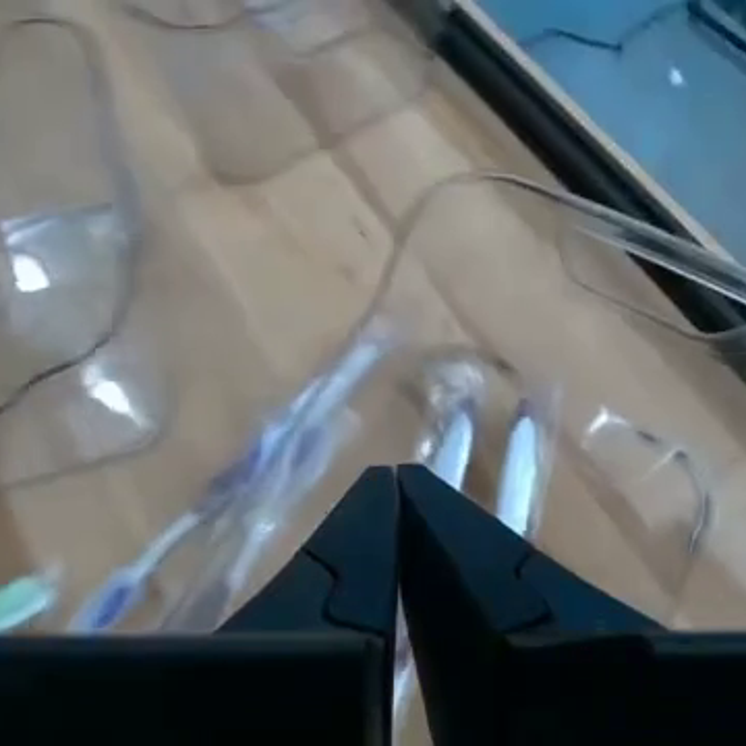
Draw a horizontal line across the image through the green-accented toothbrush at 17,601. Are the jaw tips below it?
No.

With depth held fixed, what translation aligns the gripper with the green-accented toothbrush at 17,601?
14.4 cm to the left, 12.9 cm down.

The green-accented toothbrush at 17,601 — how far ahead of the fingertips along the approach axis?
12.8 cm.

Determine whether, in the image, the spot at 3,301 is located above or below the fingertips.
Above.

